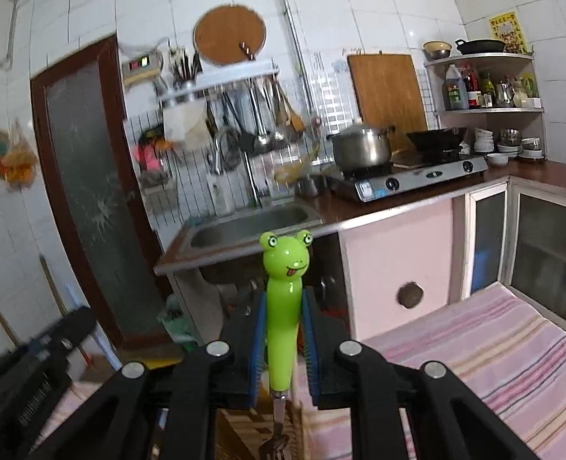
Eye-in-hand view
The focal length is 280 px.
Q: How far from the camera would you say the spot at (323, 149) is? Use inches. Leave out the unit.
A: 53.2
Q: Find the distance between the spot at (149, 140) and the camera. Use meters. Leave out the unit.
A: 1.159
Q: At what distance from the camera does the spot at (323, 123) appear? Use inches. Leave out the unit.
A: 52.2
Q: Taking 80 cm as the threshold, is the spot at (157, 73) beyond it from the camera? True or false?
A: true
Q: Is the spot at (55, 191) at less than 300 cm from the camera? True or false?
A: true
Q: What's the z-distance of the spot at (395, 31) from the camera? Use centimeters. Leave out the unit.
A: 125.6
